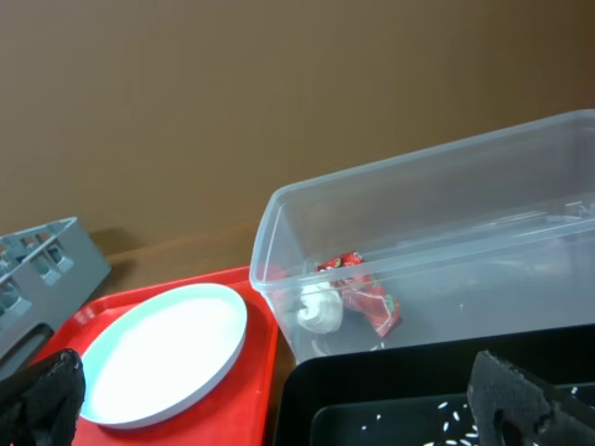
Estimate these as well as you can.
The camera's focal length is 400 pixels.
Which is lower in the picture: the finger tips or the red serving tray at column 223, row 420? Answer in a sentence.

In the picture, the red serving tray at column 223, row 420 appears lower than the finger tips.

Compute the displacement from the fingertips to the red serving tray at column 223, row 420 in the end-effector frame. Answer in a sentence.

The fingertips will meet the red serving tray after a gripper-frame move of 42 millimetres to the left, 202 millimetres down and 150 millimetres forward.

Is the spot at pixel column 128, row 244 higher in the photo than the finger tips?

Yes.

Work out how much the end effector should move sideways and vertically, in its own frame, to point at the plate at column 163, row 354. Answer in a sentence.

The sideways and vertical offset from the gripper's axis to the plate at column 163, row 354 is 118 millimetres to the left and 225 millimetres down.

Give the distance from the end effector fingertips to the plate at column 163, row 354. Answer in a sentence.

The plate at column 163, row 354 sits 354 millimetres from the gripper's fingertips.

